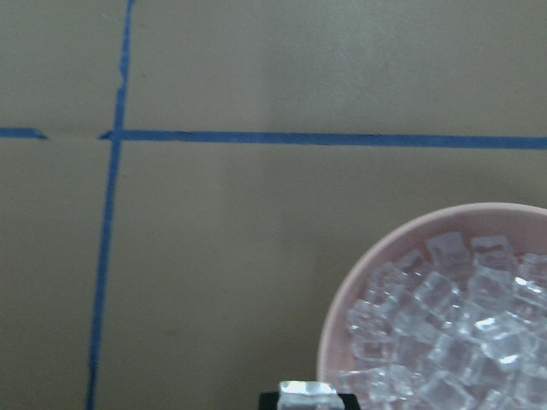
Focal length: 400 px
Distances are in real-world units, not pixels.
### how far away is the spot at 162,196 from the spot at 460,304
Round it.
25 cm

### What is the depth value of the spot at 162,196? Round it.
36 cm

### I want the one farther from the camera, the spot at 343,336 or the spot at 337,154.
The spot at 337,154

### Not the pixel distance, the real one: how far is the spot at 343,336 from the spot at 394,90? Round it.
21 cm

### Range to the spot at 394,90? Round it.
34 cm

### Which one is deeper in the image, the spot at 338,133 or the spot at 460,304?
The spot at 338,133

### Tell me the distance from the viewpoint to the spot at 71,48. Round it.
39 cm

### Estimate how far the spot at 338,133 lies from the spot at 337,154 in the physical scene. Round it.
2 cm

